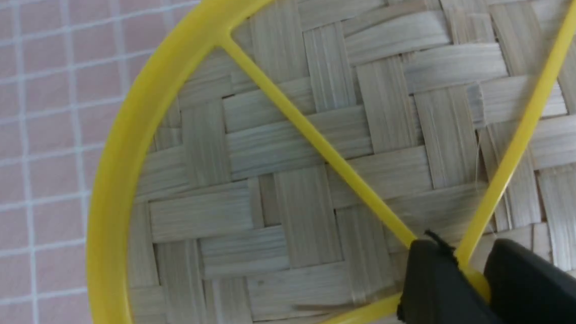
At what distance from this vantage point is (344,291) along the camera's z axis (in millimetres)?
133

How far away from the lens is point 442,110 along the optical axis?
5.16 inches

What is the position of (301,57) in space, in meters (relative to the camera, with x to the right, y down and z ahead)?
(0.004, -0.032, 0.141)

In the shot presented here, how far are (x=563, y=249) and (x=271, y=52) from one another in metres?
0.100

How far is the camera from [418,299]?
10.3 centimetres

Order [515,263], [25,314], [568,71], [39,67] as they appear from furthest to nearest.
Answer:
[39,67], [25,314], [568,71], [515,263]

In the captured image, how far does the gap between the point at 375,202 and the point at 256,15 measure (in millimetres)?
69

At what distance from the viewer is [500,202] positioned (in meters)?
0.127

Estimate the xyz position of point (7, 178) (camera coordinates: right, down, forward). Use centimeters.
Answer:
(-24.8, 1.4, 40.5)

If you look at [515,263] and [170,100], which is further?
[170,100]

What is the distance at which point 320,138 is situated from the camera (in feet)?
0.447

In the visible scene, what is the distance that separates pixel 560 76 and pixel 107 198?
0.461ft

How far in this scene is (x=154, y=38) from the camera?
0.424 meters

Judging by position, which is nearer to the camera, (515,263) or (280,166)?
(515,263)

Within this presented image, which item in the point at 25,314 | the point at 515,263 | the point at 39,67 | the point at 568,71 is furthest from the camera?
the point at 39,67

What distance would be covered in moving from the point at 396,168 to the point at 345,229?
0.92 inches

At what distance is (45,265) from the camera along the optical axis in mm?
383

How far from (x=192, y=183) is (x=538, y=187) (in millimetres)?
102

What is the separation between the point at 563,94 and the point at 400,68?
0.148 feet

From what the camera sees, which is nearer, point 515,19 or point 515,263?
point 515,263

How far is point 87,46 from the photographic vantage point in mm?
433

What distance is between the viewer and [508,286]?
3.92 inches

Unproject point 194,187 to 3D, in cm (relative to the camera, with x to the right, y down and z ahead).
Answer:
(-3.0, 0.8, 14.6)
